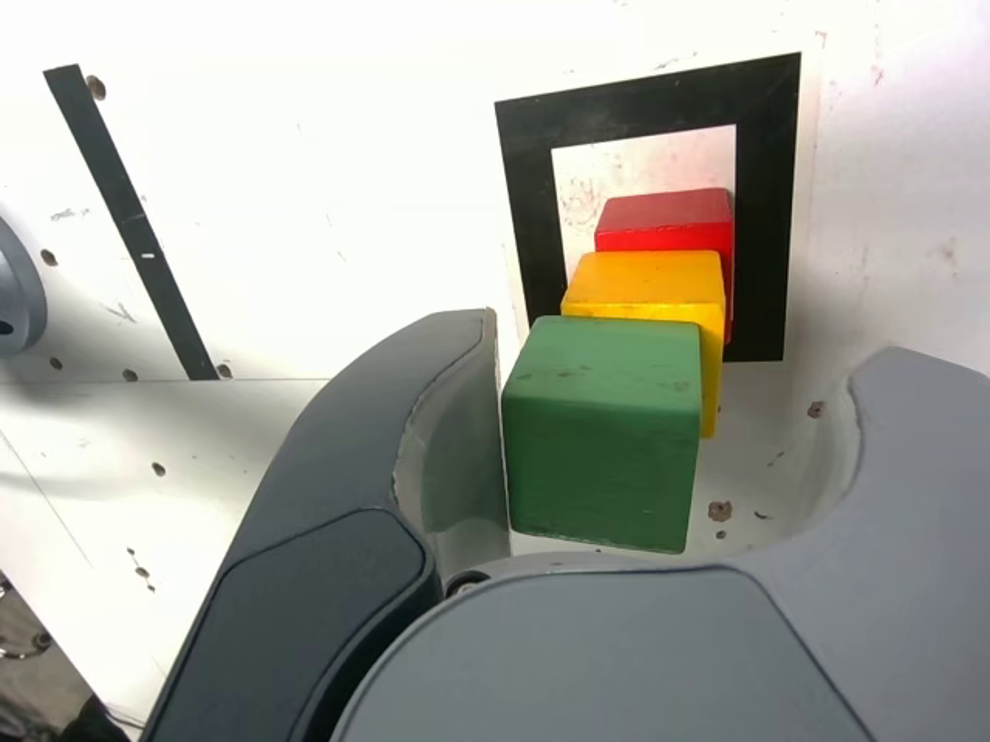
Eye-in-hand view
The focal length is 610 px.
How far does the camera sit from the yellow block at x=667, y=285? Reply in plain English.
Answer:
It's 15.9 cm away.
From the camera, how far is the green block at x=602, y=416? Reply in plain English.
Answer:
Looks like 11.8 cm.
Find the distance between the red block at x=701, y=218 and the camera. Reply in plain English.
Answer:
17.9 cm, roughly.
